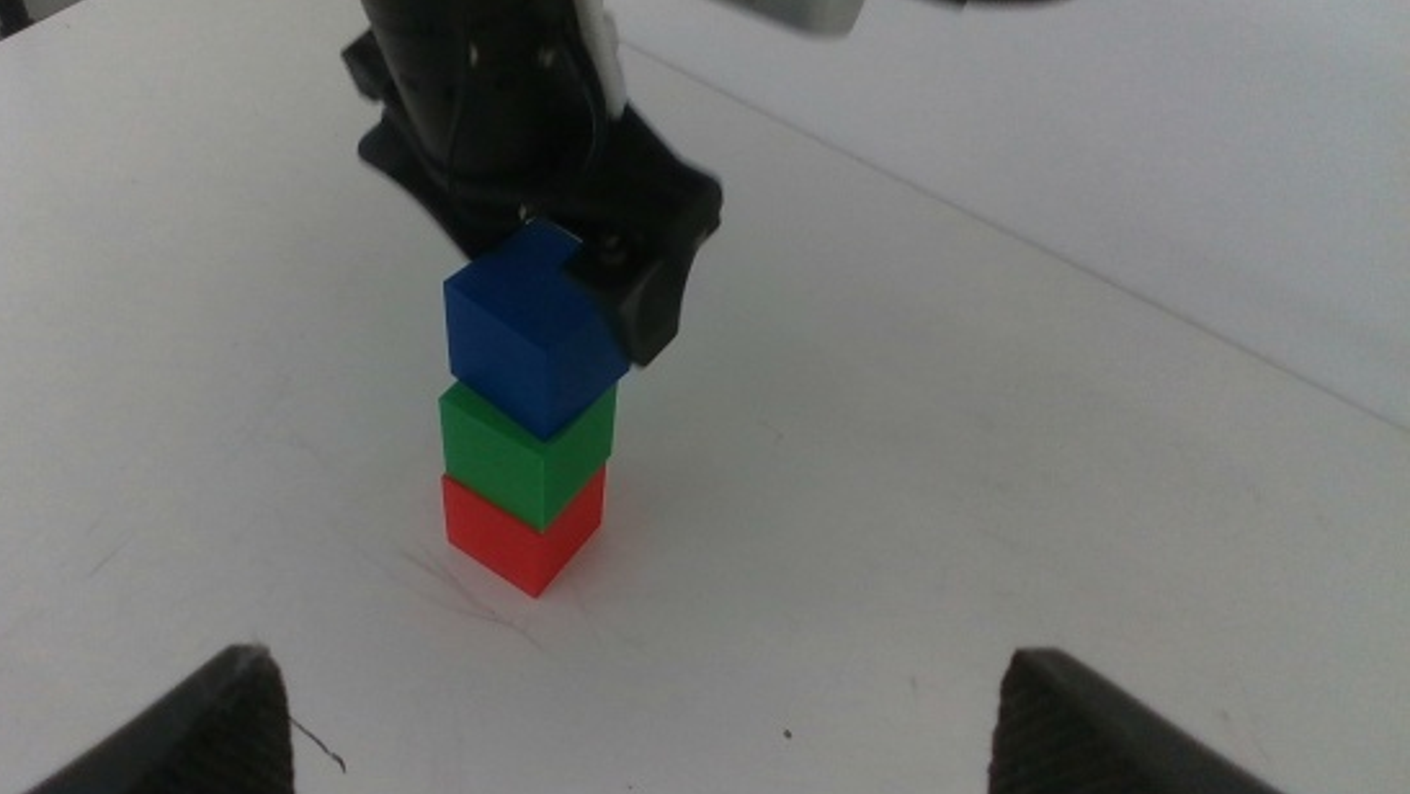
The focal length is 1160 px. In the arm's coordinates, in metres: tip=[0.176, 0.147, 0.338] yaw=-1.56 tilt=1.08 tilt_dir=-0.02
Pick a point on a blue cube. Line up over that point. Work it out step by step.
Blue cube: at (537, 354)
Going straight down, the gripper lands: below the picture
Gap right in the picture ≈ -0.016 m
Gap up in the picture ≈ 0.222 m
Picture right, in the arm's axes = (cos(yaw), sin(yaw)) = (cos(-1.56), sin(-1.56)) = (0.011, -1.000)
Picture up, in the arm's axes = (-sin(yaw), cos(yaw)) = (1.000, 0.011)
Move = gap right × picture right + gap up × picture up = -0.016 × (0.011, -1.000) + 0.222 × (1.000, 0.011) = (0.222, 0.018) m
New position = tip + move = (0.176, 0.147) + (0.222, 0.018) = (0.398, 0.165) m
Length of the move = √(0.222² + 0.018²) = 0.223 m
Lined up already (within 0.02 m)? 0.223 ≥ 0.02, so no
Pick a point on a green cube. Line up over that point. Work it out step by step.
Green cube: at (524, 470)
Going straight down, the gripper lands: below the picture
Gap right in the picture ≈ -0.019 m
Gap up in the picture ≈ 0.224 m
Picture right, in the arm's axes = (cos(yaw), sin(yaw)) = (cos(-1.56), sin(-1.56)) = (0.011, -1.000)
Picture up, in the arm's axes = (-sin(yaw), cos(yaw)) = (1.000, 0.011)
Move = gap right × picture right + gap up × picture up = -0.019 × (0.011, -1.000) + 0.224 × (1.000, 0.011) = (0.224, 0.021) m
New position = tip + move = (0.176, 0.147) + (0.224, 0.021) = (0.400, 0.168) m
Length of the move = √(0.224² + 0.021²) = 0.225 m
Lined up already (within 0.02 m)? 0.225 ≥ 0.02, so no
